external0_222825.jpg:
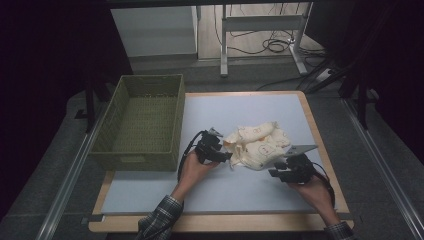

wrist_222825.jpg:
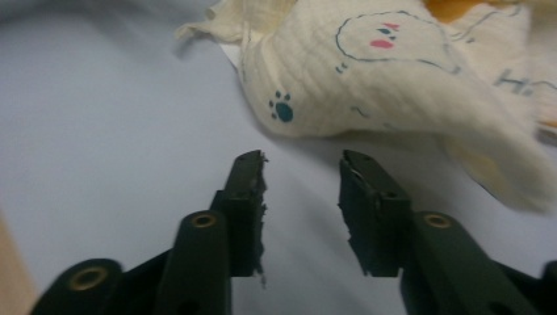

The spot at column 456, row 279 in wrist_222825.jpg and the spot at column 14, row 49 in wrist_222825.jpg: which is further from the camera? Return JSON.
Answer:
{"estimate": "spot at column 14, row 49 in wrist_222825.jpg"}
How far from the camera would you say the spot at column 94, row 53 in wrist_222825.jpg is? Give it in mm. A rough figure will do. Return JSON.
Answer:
{"estimate_mm": 196}
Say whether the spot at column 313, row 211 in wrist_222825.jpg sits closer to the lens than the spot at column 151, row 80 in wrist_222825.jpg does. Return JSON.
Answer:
{"estimate": true}
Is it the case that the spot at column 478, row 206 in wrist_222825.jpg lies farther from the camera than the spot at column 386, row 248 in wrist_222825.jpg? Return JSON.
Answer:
{"estimate": true}
